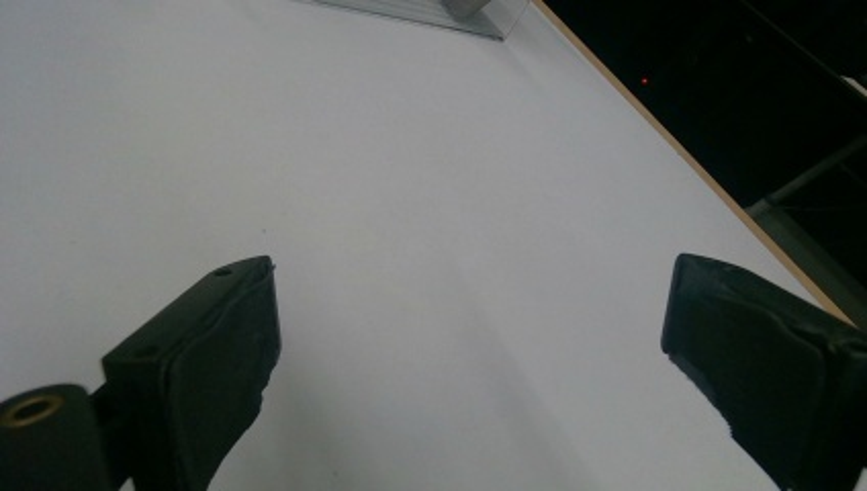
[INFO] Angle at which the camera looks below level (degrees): 44
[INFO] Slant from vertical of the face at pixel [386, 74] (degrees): 90
